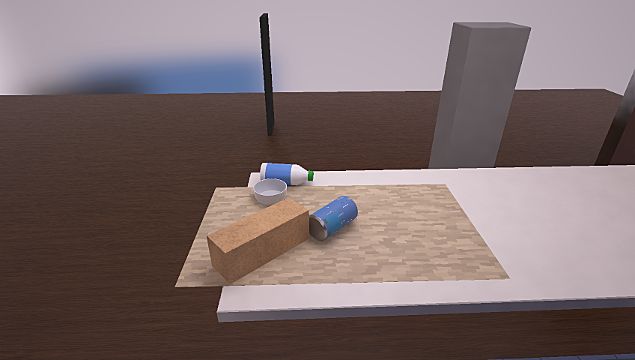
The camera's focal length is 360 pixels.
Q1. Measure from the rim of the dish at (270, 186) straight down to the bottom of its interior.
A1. ~3 centimetres

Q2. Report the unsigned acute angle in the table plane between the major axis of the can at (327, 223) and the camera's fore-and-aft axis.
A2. ~43°

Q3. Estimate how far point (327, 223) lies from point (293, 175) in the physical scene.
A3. ~26 centimetres

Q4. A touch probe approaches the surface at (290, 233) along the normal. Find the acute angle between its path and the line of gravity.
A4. ~90°

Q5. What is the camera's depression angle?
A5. ~29°

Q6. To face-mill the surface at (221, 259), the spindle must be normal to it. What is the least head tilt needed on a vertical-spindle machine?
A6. ~90°

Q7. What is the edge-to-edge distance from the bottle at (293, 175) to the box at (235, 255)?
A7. ~17 centimetres

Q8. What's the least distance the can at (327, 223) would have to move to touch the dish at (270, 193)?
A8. ~14 centimetres

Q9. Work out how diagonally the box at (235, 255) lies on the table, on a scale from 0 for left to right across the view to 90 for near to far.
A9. ~43°

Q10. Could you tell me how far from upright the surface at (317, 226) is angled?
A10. ~1°

